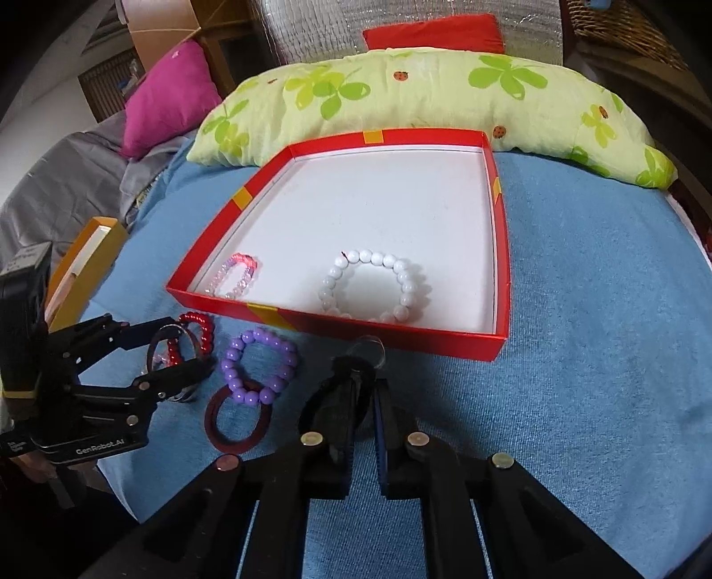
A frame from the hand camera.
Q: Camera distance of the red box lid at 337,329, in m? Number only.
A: 0.156
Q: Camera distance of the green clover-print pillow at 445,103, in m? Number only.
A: 0.240
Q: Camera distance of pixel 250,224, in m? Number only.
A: 0.269
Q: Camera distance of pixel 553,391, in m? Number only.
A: 0.121
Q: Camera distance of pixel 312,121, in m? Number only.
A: 0.309
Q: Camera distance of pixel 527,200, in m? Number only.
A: 0.208
